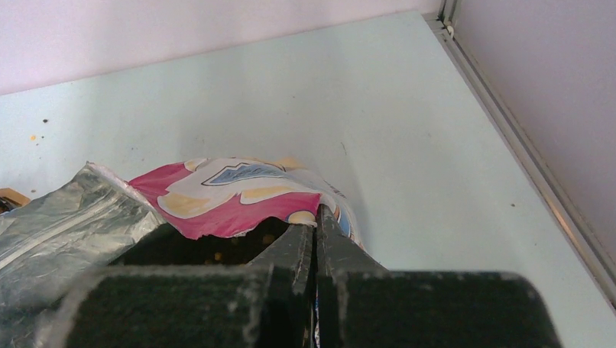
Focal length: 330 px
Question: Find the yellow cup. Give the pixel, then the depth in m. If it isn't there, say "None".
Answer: None

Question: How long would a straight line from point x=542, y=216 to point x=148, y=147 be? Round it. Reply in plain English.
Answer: Somewhere around 0.62 m.

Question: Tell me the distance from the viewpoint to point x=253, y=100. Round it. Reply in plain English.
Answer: It's roughly 0.61 m from the lens.

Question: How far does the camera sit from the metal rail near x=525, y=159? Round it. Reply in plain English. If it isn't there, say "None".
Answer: 0.51 m.

